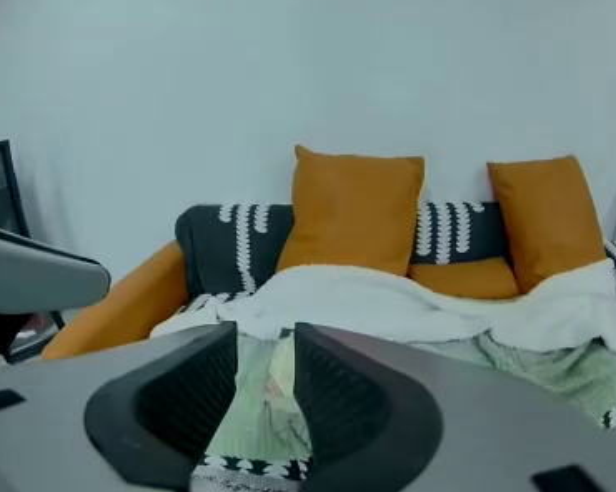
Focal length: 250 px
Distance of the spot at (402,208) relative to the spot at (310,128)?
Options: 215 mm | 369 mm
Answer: 369 mm
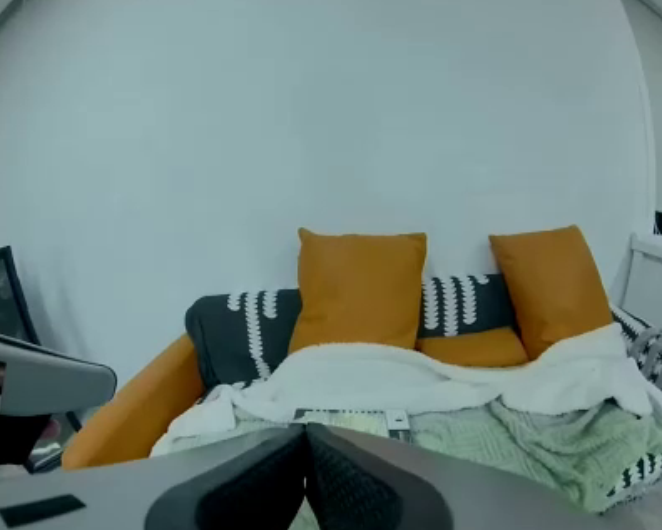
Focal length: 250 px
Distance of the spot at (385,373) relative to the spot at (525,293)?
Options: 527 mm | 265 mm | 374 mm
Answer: 527 mm
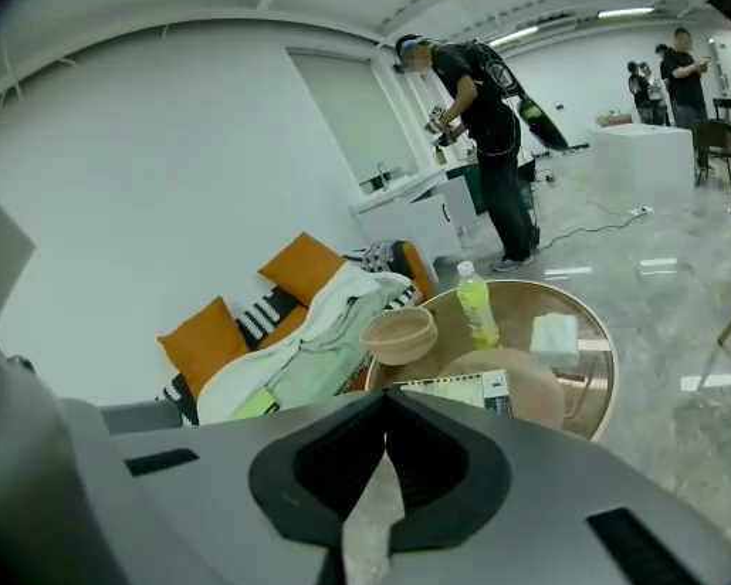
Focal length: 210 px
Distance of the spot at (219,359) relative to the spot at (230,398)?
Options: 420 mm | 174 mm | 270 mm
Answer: 174 mm
